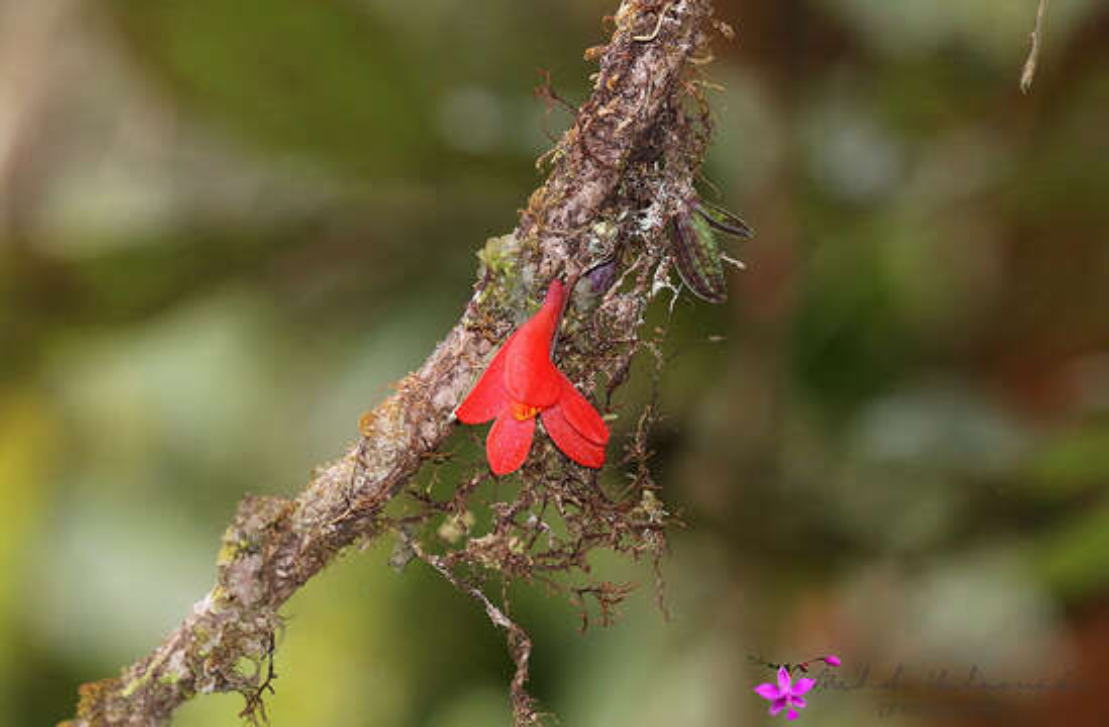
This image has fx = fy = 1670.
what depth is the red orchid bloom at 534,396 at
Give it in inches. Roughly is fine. ~11 inches
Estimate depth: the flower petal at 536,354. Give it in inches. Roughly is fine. ~11 inches
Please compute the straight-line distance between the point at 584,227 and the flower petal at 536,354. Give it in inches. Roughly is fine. ~1 inch
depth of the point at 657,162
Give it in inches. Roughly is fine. ~12 inches
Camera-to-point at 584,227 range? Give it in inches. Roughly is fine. ~12 inches
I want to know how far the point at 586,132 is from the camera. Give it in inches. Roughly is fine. ~12 inches
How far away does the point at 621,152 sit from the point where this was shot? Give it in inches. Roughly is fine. ~12 inches
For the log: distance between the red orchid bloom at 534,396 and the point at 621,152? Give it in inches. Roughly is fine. ~2 inches
